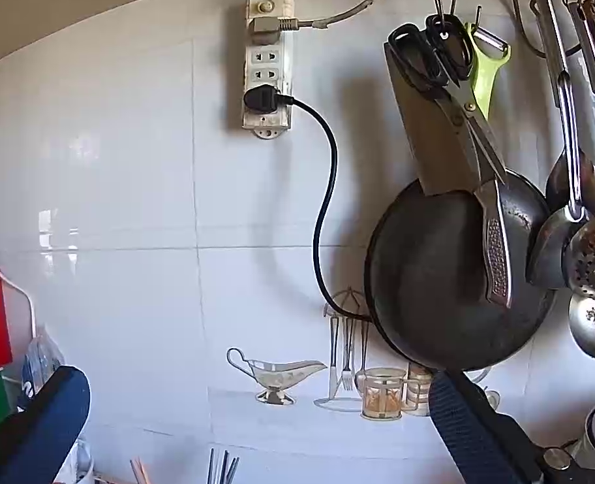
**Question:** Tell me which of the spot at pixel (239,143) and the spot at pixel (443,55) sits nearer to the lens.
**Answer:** the spot at pixel (443,55)

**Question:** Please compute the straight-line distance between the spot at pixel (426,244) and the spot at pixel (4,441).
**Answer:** 0.382 m

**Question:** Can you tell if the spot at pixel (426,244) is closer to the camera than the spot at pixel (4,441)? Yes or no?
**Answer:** no

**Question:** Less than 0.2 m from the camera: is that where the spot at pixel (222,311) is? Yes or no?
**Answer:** no

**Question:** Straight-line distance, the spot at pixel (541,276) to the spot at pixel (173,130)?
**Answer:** 0.491 m

